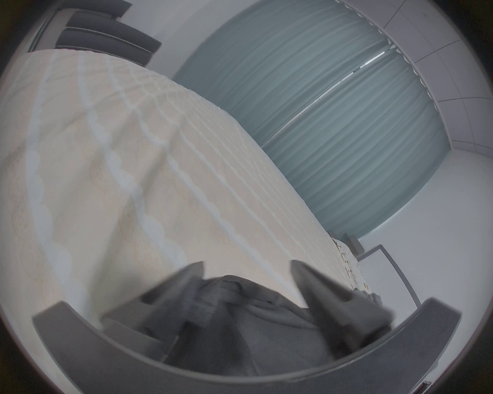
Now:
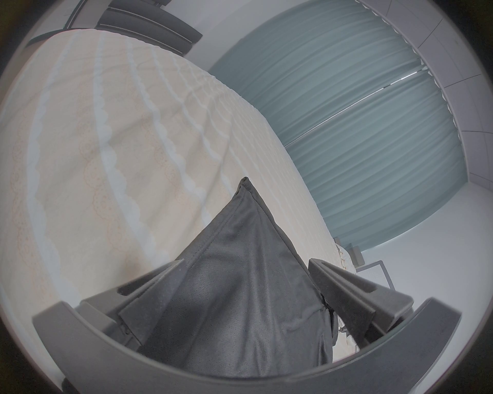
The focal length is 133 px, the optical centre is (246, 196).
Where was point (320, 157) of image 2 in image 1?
[300, 152]
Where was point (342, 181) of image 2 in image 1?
[326, 172]
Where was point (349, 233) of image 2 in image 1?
[342, 223]
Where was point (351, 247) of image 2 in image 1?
[347, 236]
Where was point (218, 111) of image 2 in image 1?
[160, 110]
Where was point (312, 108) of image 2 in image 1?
[283, 102]
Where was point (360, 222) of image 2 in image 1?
[352, 210]
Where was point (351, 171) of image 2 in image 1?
[334, 160]
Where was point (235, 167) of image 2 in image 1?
[178, 190]
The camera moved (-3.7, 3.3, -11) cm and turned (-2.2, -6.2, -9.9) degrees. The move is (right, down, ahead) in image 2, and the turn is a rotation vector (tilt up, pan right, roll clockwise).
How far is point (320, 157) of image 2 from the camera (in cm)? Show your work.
In image 1: (300, 152)
Lens distortion: too large to triangulate
Depth by eye ≈ 131.9 cm
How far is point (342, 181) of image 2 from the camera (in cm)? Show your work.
In image 1: (326, 172)
Lens distortion: too large to triangulate
Depth by eye ≈ 128.2 cm
